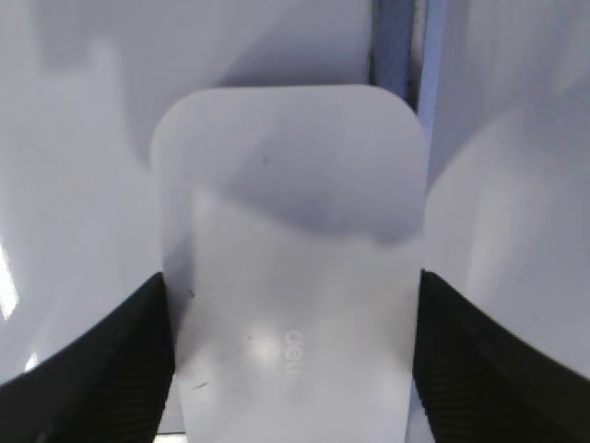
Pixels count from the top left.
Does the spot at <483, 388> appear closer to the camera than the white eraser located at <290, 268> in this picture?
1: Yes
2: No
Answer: 1: Yes
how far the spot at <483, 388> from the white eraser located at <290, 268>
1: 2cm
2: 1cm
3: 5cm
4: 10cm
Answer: 3: 5cm
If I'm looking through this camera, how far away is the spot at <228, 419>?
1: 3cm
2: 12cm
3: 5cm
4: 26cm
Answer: 2: 12cm
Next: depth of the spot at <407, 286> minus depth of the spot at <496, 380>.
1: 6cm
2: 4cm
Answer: 2: 4cm
